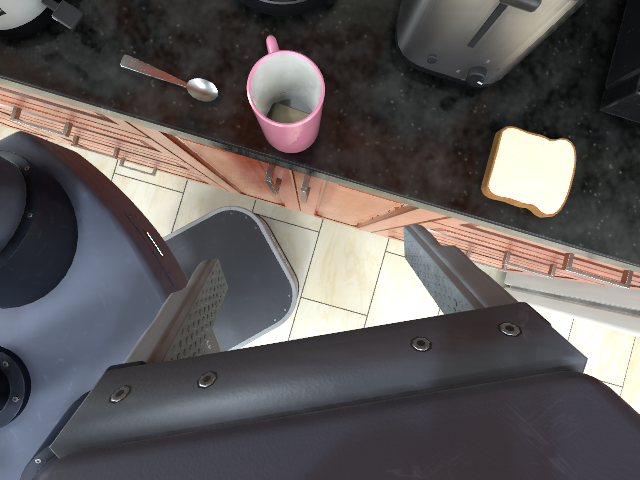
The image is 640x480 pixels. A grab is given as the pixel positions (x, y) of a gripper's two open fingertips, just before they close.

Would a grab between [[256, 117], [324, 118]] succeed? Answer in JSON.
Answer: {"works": true}

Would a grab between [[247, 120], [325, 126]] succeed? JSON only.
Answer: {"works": true}

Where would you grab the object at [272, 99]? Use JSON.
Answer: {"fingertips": [[257, 128], [323, 120]]}

